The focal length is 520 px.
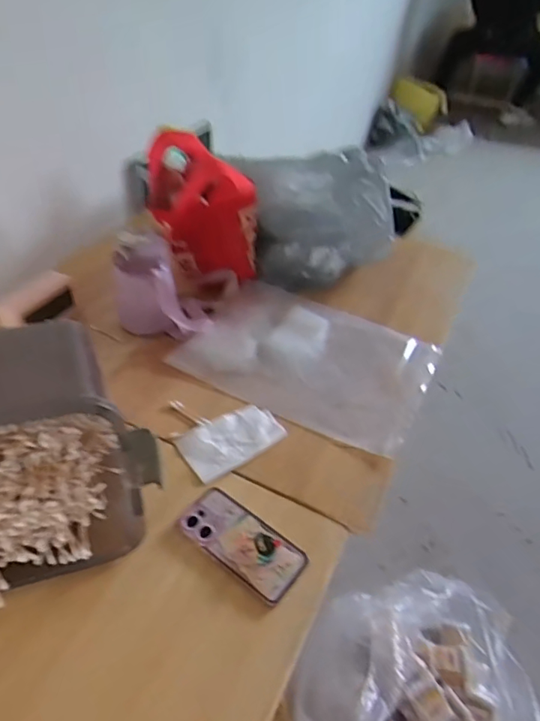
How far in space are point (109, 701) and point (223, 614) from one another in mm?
140

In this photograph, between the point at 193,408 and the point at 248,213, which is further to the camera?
the point at 248,213

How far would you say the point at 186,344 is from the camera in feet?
3.01

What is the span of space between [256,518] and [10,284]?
67.7cm

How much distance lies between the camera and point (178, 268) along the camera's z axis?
3.444 feet

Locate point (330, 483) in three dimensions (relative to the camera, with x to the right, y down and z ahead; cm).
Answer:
(8.4, 17.1, 73.1)

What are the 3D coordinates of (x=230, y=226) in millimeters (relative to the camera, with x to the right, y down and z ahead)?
(-75, -257, 1007)

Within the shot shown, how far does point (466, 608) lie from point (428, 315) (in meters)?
0.63

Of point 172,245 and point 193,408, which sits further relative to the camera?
point 172,245

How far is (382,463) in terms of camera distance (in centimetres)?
76.7

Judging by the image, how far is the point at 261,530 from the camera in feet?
2.20

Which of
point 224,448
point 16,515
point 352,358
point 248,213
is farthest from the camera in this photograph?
point 248,213

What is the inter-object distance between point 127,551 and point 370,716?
0.40 m

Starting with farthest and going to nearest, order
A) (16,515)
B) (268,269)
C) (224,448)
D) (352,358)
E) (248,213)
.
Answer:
(268,269) > (248,213) > (352,358) > (224,448) > (16,515)

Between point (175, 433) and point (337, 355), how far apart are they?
0.32 m

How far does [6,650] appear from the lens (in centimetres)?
55.5

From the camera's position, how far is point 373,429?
81.5 cm

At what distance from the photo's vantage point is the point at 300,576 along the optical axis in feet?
2.09

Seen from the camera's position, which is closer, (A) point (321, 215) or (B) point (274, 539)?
(B) point (274, 539)

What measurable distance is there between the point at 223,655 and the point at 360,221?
0.79 metres

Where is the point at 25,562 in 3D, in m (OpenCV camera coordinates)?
(-0.281, 0.231, 0.603)

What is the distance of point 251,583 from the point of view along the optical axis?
62.3 centimetres

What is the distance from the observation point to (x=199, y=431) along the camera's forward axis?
79.7 centimetres
